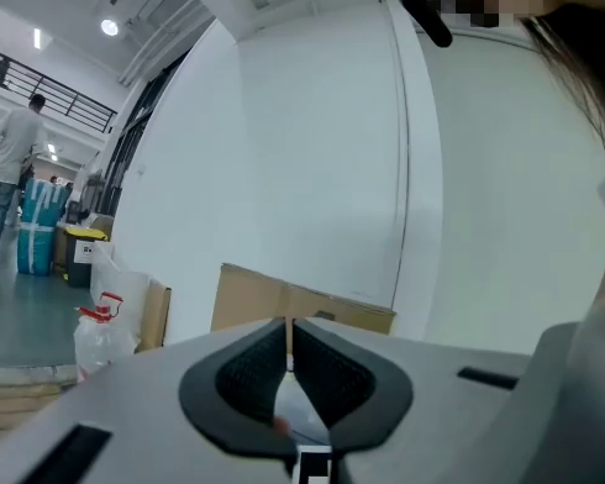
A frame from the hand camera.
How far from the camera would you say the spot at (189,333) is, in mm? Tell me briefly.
Estimated at 742 mm.
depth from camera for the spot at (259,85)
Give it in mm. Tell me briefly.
About 819 mm from the camera.
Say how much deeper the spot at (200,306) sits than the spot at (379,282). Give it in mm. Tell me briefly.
Around 237 mm, I think.
